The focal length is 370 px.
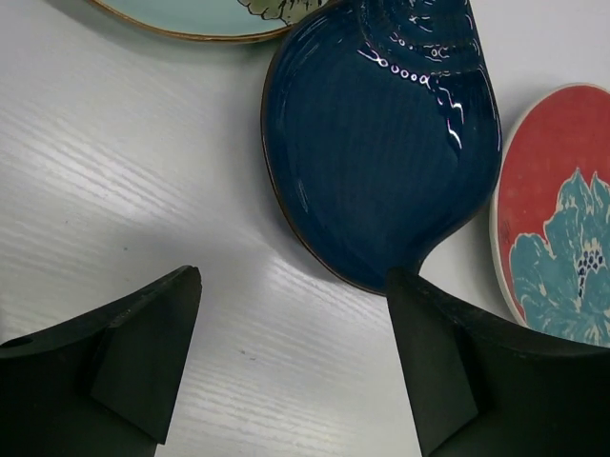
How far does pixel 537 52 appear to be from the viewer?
302mm

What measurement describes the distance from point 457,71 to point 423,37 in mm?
30

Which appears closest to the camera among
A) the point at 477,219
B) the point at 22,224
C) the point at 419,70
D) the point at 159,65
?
the point at 22,224

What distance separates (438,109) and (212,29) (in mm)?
137

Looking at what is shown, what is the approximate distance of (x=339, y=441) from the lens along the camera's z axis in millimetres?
223

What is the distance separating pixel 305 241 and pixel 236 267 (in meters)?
0.042

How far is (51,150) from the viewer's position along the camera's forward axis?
0.538 feet

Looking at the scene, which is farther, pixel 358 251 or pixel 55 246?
pixel 358 251

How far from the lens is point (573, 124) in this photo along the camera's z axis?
0.952 feet

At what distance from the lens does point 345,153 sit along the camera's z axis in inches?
7.91

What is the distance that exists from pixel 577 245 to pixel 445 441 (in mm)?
284

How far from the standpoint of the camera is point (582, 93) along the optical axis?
0.927 feet

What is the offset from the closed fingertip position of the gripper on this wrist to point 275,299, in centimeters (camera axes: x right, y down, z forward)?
(-1.2, 2.0, 5.7)

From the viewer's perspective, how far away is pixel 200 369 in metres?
0.190

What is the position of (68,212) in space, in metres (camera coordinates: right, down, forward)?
(-0.108, -0.010, 0.166)

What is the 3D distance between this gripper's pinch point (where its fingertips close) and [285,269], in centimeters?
6.0

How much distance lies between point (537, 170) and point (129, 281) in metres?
0.287

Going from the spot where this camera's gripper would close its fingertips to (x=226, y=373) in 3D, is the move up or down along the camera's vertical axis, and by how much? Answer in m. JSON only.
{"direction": "down", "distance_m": 0.057}

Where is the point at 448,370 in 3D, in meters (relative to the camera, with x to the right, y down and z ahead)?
(0.035, 0.034, 0.091)

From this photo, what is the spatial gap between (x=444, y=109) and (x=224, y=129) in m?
0.134

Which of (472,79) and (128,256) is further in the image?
(472,79)

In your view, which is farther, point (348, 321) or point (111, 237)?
point (348, 321)

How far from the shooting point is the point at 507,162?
9.82 inches

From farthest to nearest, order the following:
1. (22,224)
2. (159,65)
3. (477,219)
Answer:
(477,219) > (159,65) > (22,224)

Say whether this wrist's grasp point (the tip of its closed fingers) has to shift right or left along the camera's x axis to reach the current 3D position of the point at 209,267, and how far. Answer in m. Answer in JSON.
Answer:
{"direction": "left", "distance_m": 0.045}

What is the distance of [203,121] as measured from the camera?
19.1 centimetres

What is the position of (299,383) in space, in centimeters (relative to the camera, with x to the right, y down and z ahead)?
(-0.5, 8.5, 21.2)
